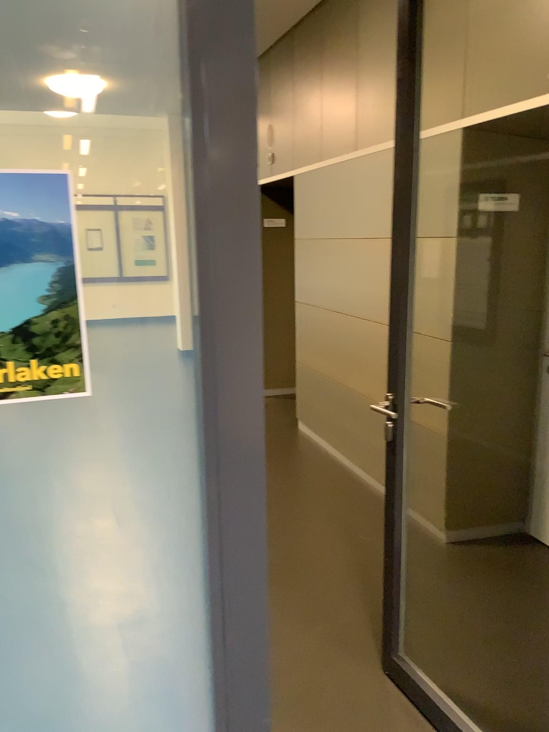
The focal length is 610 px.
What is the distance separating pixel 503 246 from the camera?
296 centimetres

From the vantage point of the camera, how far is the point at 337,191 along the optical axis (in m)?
4.19

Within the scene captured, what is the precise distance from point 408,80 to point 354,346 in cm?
231

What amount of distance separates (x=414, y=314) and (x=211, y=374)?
7.45 ft

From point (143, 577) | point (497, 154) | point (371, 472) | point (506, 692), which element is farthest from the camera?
point (371, 472)

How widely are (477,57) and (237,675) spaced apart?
2690 millimetres

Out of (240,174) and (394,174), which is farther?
(394,174)

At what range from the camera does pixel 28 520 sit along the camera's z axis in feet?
11.6

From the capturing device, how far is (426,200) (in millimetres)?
2926

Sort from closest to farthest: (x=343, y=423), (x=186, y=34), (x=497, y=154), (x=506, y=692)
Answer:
(x=186, y=34)
(x=506, y=692)
(x=497, y=154)
(x=343, y=423)

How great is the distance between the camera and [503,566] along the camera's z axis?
300 cm

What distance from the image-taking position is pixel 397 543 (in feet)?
6.94

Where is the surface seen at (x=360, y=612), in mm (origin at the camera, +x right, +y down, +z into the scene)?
(372, 1088, 2609)

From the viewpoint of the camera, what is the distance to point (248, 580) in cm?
92

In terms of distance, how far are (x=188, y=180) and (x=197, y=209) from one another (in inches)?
1.6

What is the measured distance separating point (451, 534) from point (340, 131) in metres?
2.62

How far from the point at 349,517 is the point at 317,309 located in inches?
71.5

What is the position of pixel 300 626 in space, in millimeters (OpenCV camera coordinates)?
(114, 1138, 2584)

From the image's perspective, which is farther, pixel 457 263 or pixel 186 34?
pixel 457 263

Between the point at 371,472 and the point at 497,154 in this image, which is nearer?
the point at 497,154

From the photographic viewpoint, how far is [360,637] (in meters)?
2.45

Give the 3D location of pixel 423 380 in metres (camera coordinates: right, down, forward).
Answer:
(0.77, 0.11, 3.12)

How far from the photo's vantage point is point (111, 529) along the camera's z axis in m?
3.47
